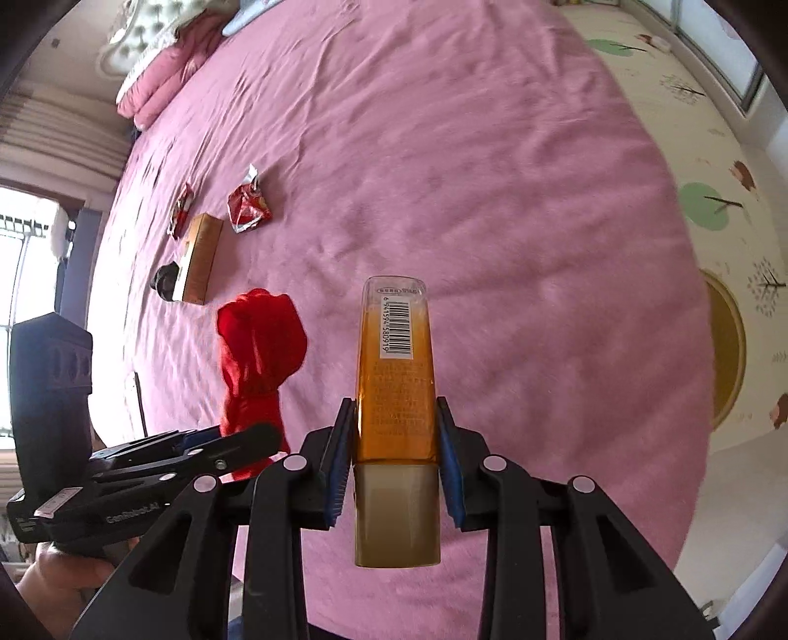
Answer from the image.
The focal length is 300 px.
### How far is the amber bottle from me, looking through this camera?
Approx. 10.8 cm

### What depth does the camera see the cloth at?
Approx. 13.4 cm

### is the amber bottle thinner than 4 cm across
Yep

